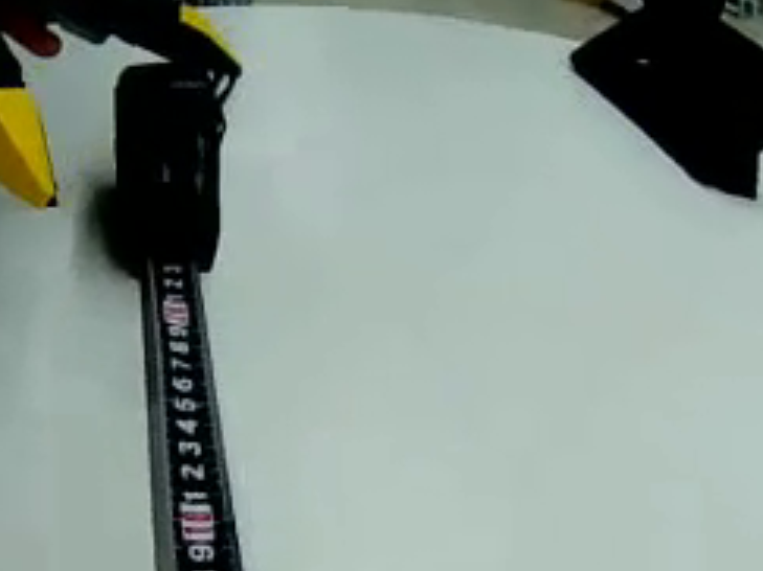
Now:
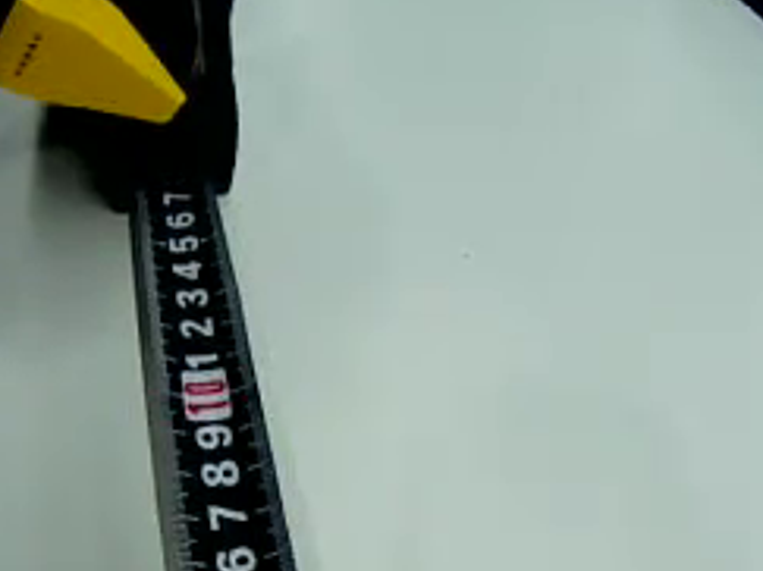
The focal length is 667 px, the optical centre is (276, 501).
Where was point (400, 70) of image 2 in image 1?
[340, 195]
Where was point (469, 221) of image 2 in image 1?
[372, 300]
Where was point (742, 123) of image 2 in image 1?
[607, 230]
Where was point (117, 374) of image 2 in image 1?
[135, 379]
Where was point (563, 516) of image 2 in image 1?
[417, 475]
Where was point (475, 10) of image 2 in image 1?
[405, 148]
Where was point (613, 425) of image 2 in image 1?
[458, 425]
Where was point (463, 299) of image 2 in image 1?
[361, 348]
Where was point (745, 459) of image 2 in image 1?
[559, 451]
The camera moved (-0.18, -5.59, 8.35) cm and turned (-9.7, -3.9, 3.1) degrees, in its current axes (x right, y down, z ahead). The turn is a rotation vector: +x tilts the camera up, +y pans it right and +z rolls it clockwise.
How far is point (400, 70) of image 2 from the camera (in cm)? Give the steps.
Same point in image 1: (340, 195)
Lens distortion: too large to triangulate
Estimated depth ~ 21.2 cm
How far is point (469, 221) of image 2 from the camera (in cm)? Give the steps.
Same point in image 1: (372, 300)
Lens distortion: too large to triangulate
Estimated depth ~ 18.1 cm
